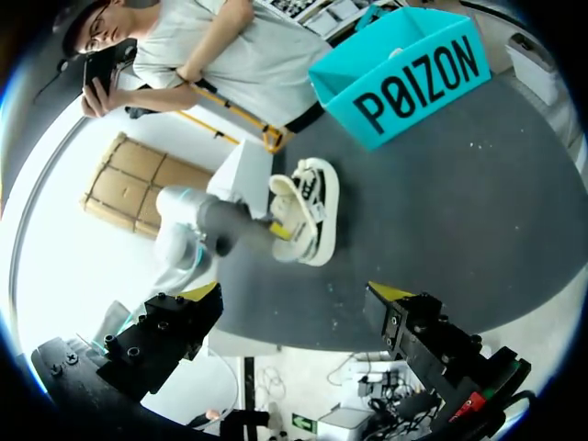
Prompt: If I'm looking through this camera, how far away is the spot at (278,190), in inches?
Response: That's 15.8 in.

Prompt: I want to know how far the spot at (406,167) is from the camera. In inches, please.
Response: Maybe 12.2 in.

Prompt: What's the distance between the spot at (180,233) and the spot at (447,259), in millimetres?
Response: Roughly 533 mm in a straight line.

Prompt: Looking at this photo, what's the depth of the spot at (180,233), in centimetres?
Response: It's about 41.1 cm away.

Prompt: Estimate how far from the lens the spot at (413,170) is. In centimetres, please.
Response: The camera is 29.7 cm from the spot at (413,170).

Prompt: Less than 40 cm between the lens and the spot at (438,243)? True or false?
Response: True.

